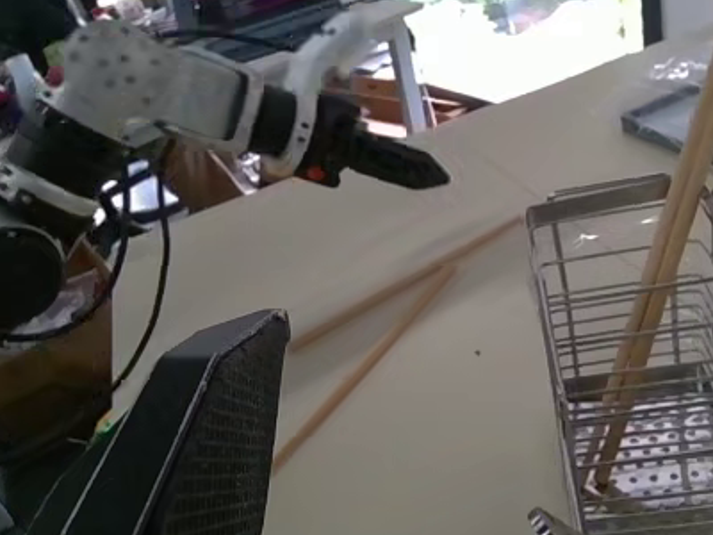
* **larger camera distance point (321, 460) or point (457, 270):** point (457, 270)
* **larger camera distance point (223, 109) or point (166, 375):** point (223, 109)
* **larger camera distance point (221, 514) or point (380, 361):** point (380, 361)
* **depth of point (114, 166):** 17.2 inches
